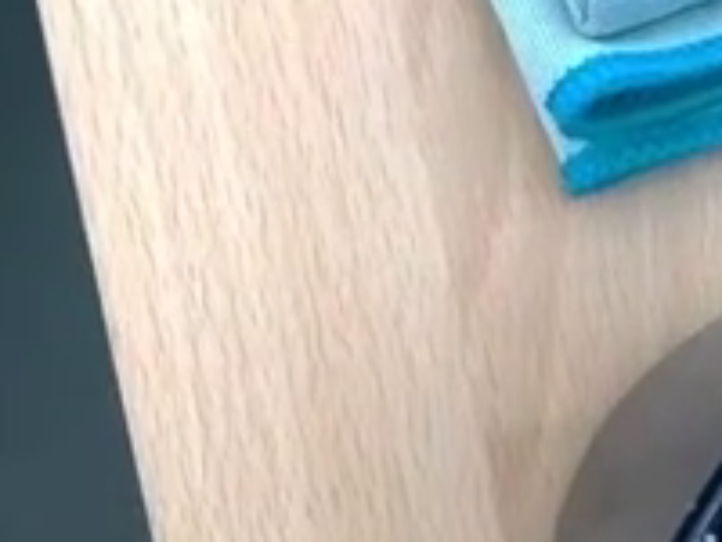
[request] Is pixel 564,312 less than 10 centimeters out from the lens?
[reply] No.
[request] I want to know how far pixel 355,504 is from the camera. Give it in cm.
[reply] Depth: 16.2 centimeters.
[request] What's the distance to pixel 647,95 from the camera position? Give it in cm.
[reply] 14.9 centimeters.
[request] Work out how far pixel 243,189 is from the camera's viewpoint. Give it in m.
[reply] Estimated at 0.166 meters.
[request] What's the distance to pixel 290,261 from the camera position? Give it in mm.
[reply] Somewhere near 165 millimeters.
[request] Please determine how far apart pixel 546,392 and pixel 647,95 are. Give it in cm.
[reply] Close to 4.2 centimeters.
